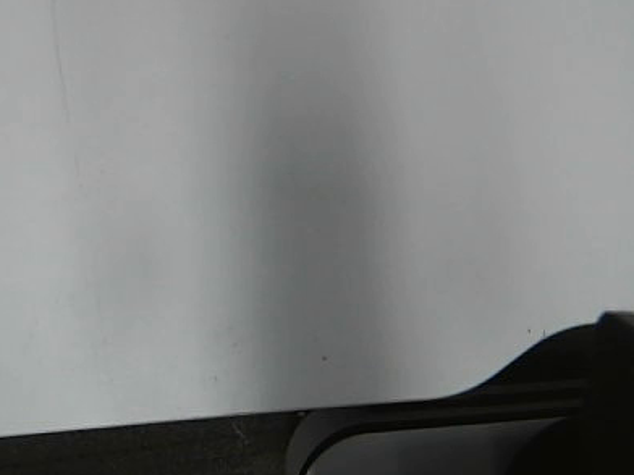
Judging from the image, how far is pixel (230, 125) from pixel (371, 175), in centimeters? About 5.9cm, straight-line.
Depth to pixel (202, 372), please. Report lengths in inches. It's roughly 12.3in from the lens.
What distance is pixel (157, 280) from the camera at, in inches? It's 12.2in away.
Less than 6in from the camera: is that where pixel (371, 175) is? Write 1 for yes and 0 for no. 0
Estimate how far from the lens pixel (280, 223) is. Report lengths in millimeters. The depth is 315mm.
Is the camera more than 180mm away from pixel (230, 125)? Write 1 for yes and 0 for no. 1
